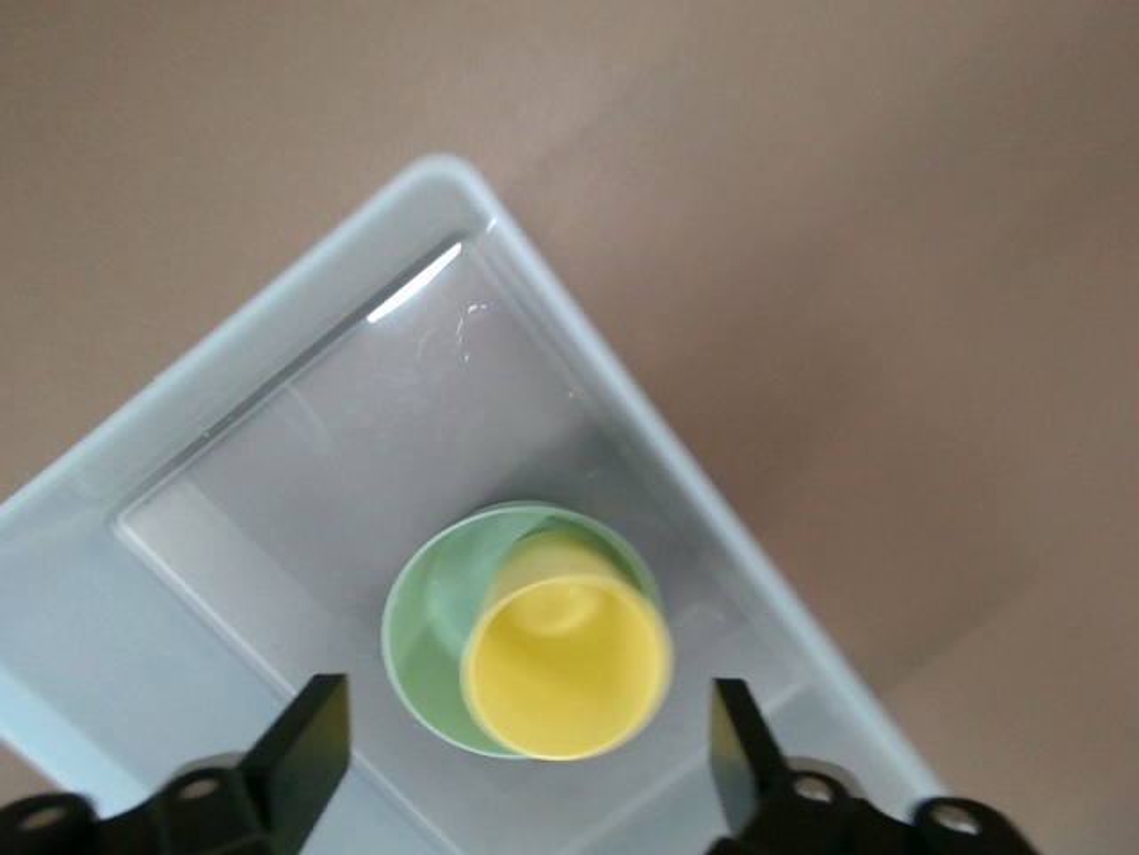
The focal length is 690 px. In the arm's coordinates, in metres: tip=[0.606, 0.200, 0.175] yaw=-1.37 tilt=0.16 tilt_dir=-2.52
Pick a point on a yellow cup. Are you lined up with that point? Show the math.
Yellow cup: pixel (566, 654)
Spot straight below the gripper: (528, 477)
Gap right in the image ≈ 0.015 m
Gap up in the image ≈ -0.068 m
Image right, in the arm's axes = (cos(yaw), sin(yaw)) = (cos(-1.37), sin(-1.37)) = (0.199, -0.980)
Image up, in the arm's axes = (-sin(yaw), cos(yaw)) = (0.980, 0.199)
Move = gap right * image right + gap up * image up = 0.015 * (0.199, -0.980) + (-0.068) * (0.980, 0.199) = (-0.064, -0.028) m
Target = tip + move = (0.606, 0.200) + (-0.064, -0.028) = (0.542, 0.172) m
Distance to move = sqrt((-0.064)^2 + (-0.028)^2) = 0.070 m
Lined up (within 0.02 m)? 0.070 >= 0.02, so no
